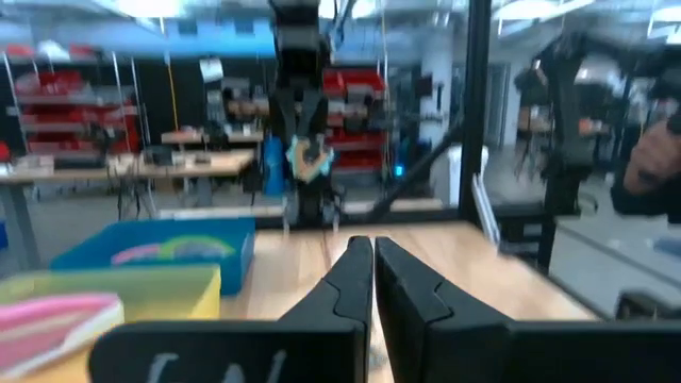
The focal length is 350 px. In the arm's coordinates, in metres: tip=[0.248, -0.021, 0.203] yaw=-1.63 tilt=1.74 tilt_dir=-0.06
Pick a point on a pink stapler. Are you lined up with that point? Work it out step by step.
Pink stapler: pixel (55, 323)
Going straight down, the gripper lands: below the image
Gap right in the image ≈ -0.315 m
Gap up in the image ≈ 0.224 m
Image right, in the arm's axes = (cos(yaw), sin(yaw)) = (cos(-1.63), sin(-1.63)) = (-0.059, -0.998)
Image up, in the arm's axes = (-sin(yaw), cos(yaw)) = (0.998, -0.059)
Move = gap right × image right + gap up × image up = -0.315 × (-0.059, -0.998) + 0.224 × (0.998, -0.059) = (0.242, 0.301) m
Goal = tip + move = (0.248, -0.021) + (0.242, 0.301) = (0.490, 0.280) m
Length of the move = √(0.242² + 0.301²) = 0.386 m
Lined up (within 0.02 m)? 0.386 ≥ 0.02, so no
